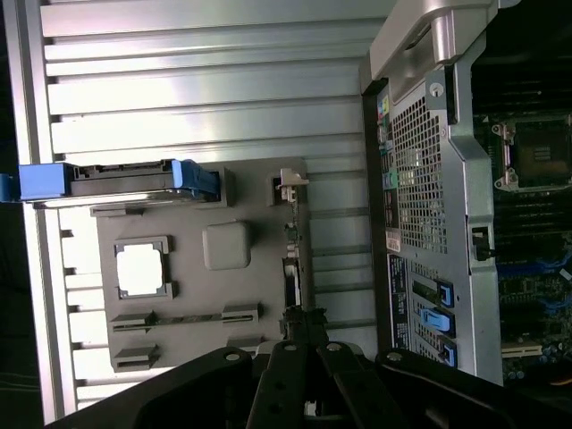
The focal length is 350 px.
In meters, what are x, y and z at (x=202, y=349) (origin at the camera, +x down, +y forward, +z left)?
(0.136, 0.365, 0.086)

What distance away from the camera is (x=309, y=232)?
1.217 ft

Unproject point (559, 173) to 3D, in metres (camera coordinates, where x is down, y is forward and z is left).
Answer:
(-0.046, 0.355, -0.279)

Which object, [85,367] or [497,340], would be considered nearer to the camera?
[497,340]

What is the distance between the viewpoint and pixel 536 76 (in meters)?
0.351

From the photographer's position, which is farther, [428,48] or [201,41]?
[201,41]

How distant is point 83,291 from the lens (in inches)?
14.56

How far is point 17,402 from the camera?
123.3 centimetres

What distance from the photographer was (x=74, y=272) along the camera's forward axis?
0.372 metres

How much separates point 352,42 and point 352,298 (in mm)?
269

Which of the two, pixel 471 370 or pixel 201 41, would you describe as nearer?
pixel 471 370

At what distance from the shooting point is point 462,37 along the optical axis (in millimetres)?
204

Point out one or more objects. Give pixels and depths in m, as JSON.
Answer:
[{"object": "gpu", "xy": [290, 259], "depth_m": 0.300}, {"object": "holder", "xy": [258, 286], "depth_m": 0.367}, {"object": "drive", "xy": [125, 181], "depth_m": 0.213}]

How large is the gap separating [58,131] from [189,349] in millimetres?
265

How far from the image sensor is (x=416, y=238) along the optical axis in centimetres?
28.1

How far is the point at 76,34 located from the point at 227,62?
0.161 m

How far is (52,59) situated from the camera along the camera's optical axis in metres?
0.364

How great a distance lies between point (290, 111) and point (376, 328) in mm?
244
